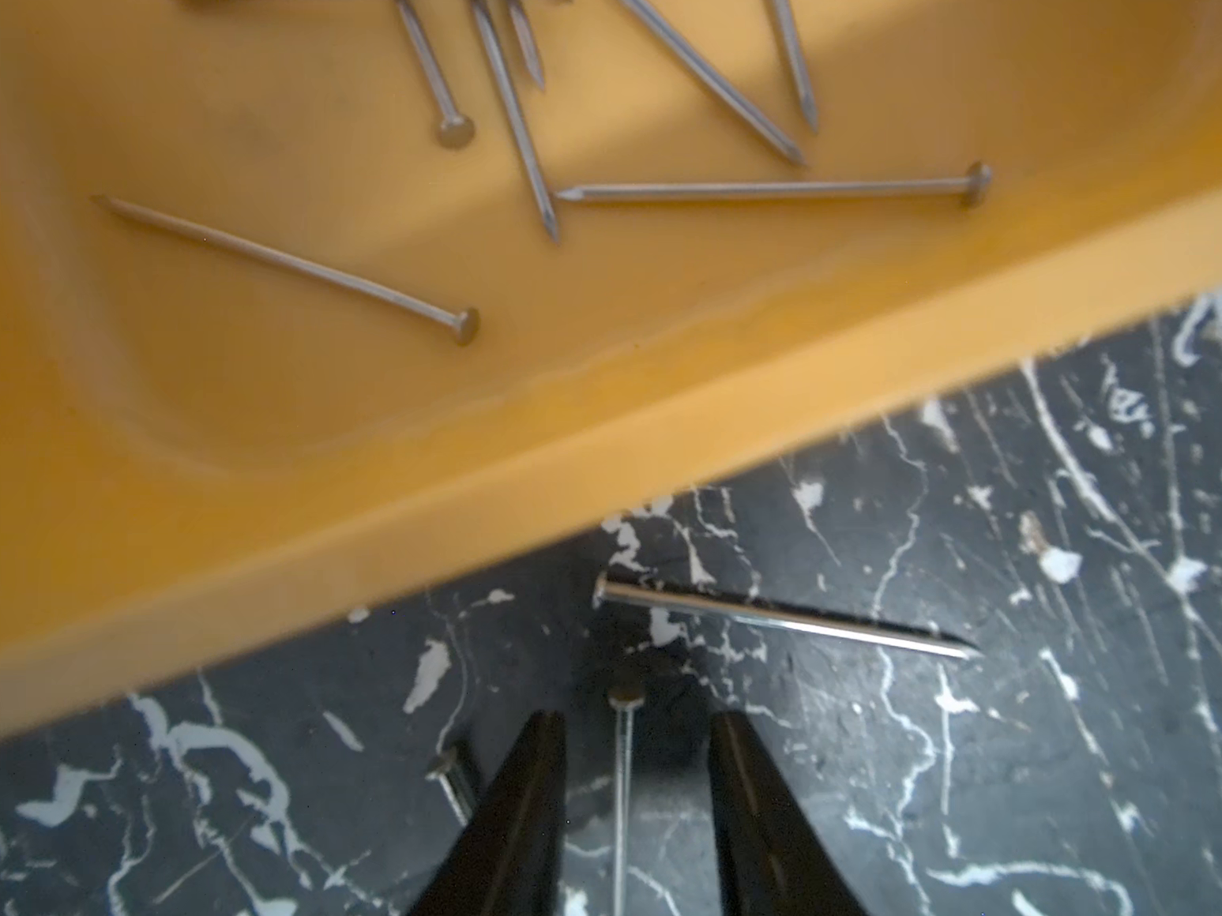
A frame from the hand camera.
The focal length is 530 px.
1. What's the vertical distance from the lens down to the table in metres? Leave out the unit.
0.099
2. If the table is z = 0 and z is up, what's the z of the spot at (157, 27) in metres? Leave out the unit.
0.000
